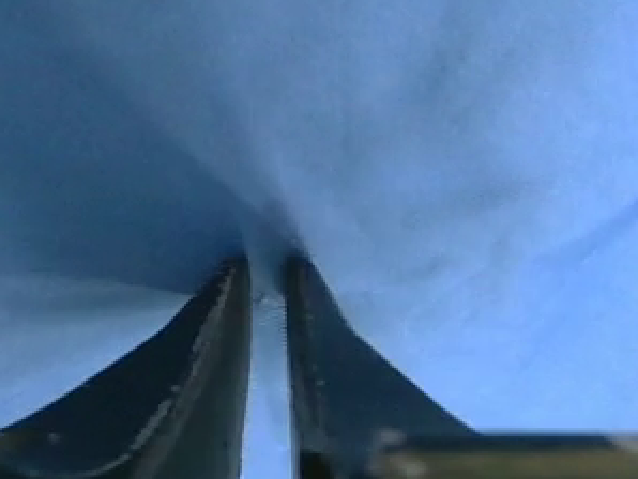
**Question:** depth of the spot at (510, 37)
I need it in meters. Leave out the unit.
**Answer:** 0.126

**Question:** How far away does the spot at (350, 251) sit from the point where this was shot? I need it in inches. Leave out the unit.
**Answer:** 5.8

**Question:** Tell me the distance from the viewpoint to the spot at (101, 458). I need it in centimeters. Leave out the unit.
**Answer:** 6.7

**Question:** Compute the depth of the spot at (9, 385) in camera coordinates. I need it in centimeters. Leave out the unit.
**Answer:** 14.5

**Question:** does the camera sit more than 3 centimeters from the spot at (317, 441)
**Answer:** Yes

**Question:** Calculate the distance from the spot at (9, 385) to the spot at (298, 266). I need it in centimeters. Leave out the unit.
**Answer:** 5.4

